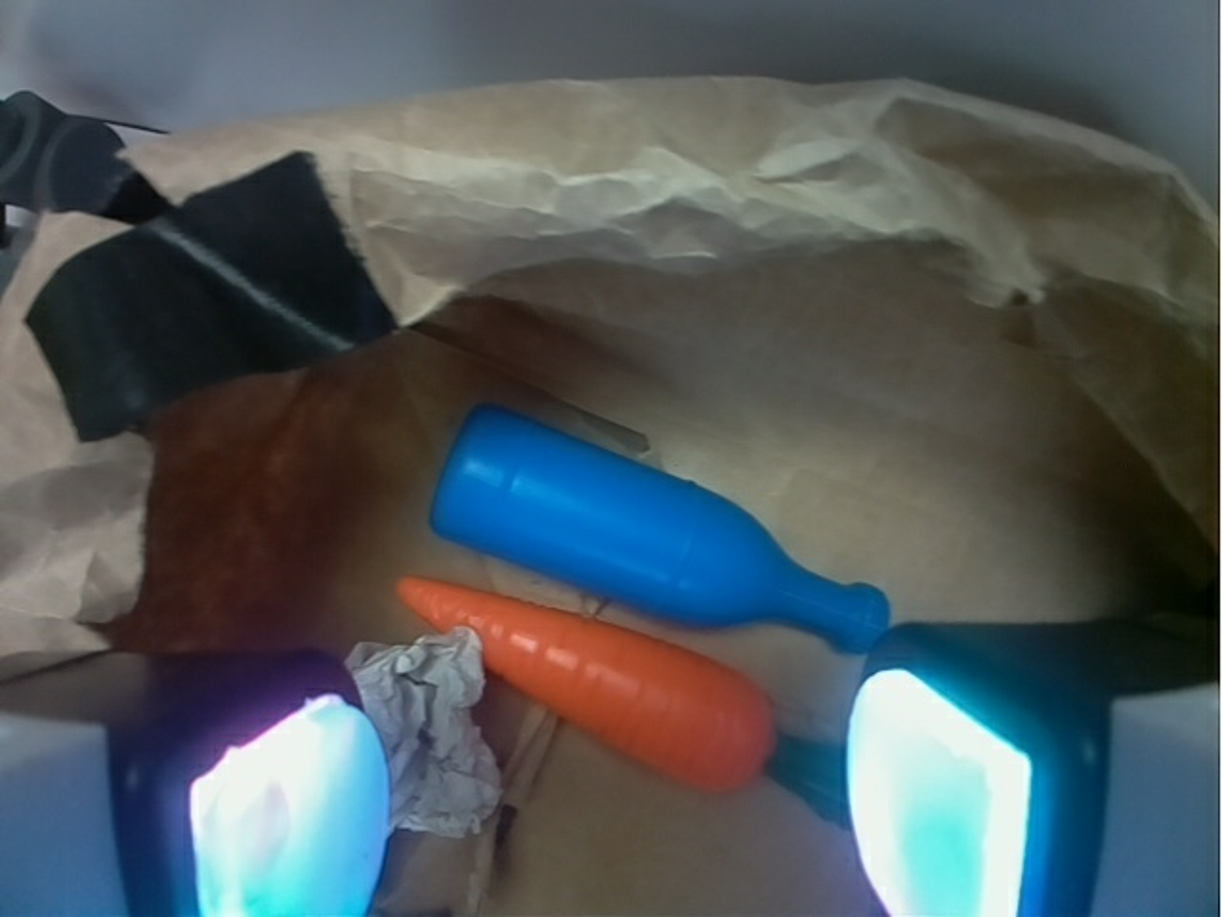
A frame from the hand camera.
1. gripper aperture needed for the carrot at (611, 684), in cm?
2.6 centimeters
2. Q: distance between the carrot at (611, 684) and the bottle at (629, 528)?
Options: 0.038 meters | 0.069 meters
0.038 meters
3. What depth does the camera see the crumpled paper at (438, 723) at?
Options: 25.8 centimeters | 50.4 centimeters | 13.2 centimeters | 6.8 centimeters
13.2 centimeters
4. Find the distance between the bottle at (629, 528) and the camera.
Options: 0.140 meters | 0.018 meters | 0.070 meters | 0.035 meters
0.140 meters
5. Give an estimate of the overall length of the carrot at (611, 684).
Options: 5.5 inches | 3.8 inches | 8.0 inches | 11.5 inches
3.8 inches
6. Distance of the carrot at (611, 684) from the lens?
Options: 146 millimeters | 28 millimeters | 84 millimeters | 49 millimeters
146 millimeters
